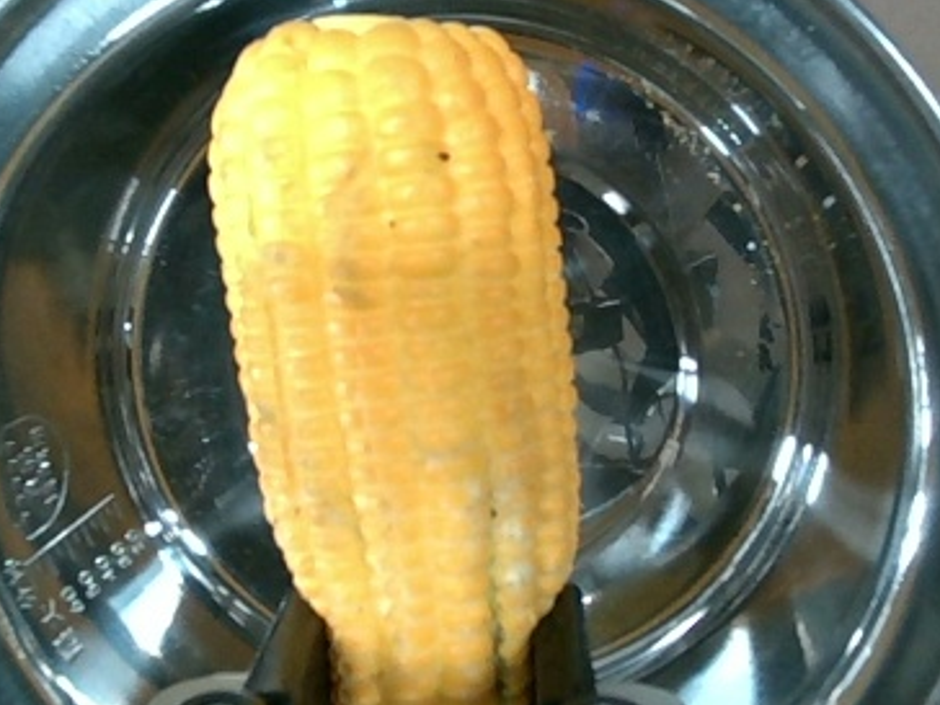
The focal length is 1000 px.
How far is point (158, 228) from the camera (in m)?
0.240
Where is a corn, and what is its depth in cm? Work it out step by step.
Location: (378, 153)
Edge pixels: (262, 475), (572, 432)
Span in pixels = sqrt((572 - 262)**2 + (475 - 432)**2) = 313 px
Actual span ~ 4.4 cm
Distance = focal length * actual span / span in pixels = 1000 * 4.4 / 313 = 14.1 cm
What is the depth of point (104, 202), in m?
0.225
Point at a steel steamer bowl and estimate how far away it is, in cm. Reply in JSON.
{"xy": [807, 360], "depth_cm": 25.3}
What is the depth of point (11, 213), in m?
0.201
